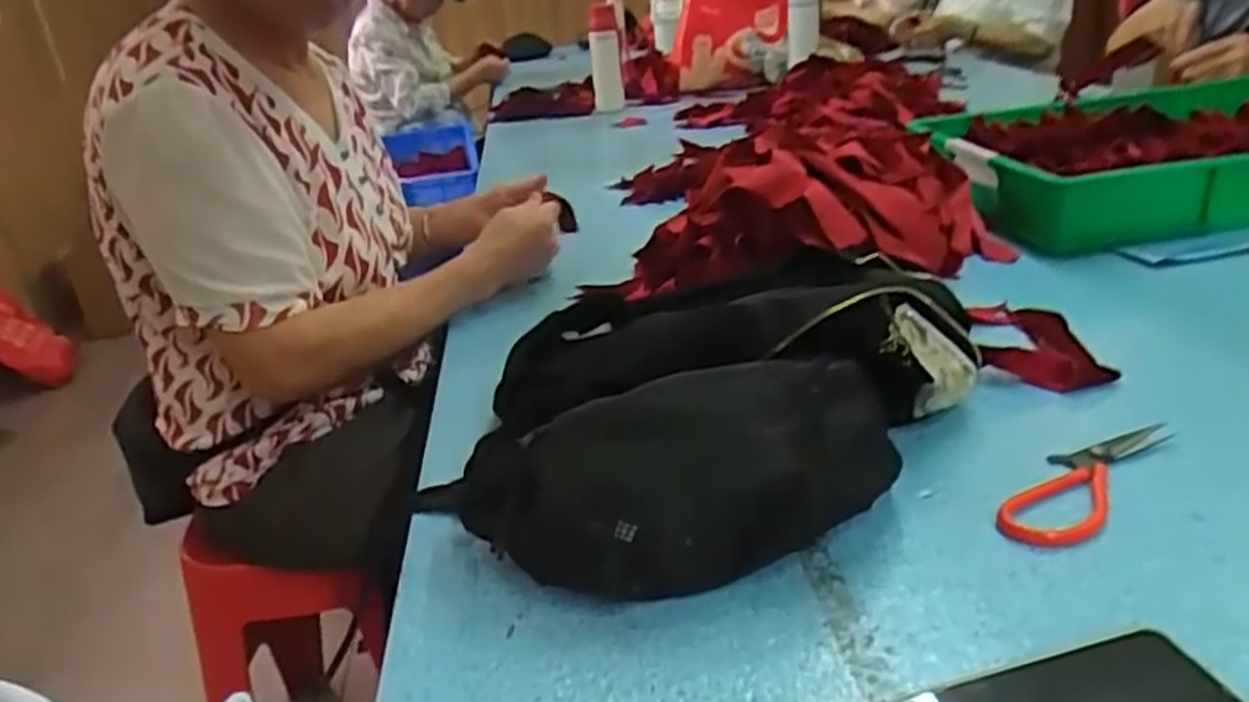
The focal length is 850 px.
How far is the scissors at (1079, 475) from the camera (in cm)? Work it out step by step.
Edge pixels: (1036, 546), (1161, 422)
Actual size parallel to the image plane ≈ 10.9 cm
Apparent size = √((1161 − 1036)² + (546 − 422)²) = 176 px
Distance = focal length × actual size / apparent size = 850 × 10.9 / 176 = 52.6 cm
